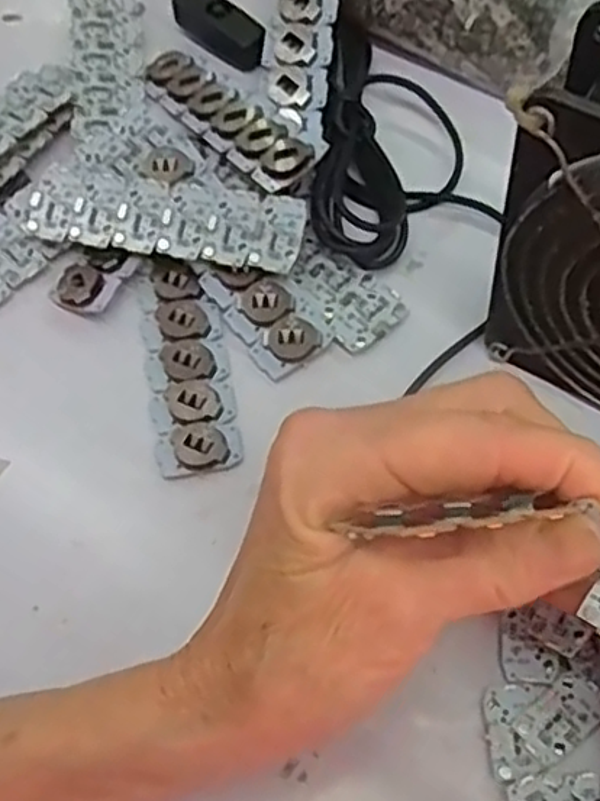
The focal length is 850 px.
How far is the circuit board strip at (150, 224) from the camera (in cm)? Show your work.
Endpoints: (32, 193), (305, 235)
Actual size ≈ 10.5 cm
Size in pixels = √((305 - 32)² + (235 - 193)²) = 276 px
Distance from the camera = focal length × actual size / size in pixels = 850 × 10.5 / 276 = 32.3 cm
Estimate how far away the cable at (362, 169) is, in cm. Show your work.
Endpoints: (359, 23), (360, 267)
Actual size ≈ 9.9 cm
Size in pixels = √((360 - 359)² + (267 - 23)²) = 244 px
Distance from the camera = focal length × actual size / size in pixels = 850 × 9.9 / 244 = 34.5 cm
